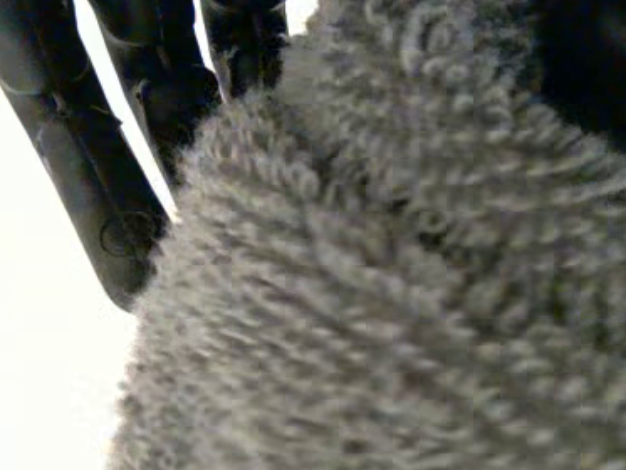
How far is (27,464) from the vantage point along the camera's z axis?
0.52 meters

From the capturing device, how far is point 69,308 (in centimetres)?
55.9

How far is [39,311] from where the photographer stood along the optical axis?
54.7cm

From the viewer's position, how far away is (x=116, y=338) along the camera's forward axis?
574 mm

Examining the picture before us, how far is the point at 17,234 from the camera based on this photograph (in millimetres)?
549

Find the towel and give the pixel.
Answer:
(474, 427)

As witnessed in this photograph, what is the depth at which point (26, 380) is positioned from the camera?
53.1 cm

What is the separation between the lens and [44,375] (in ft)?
1.77
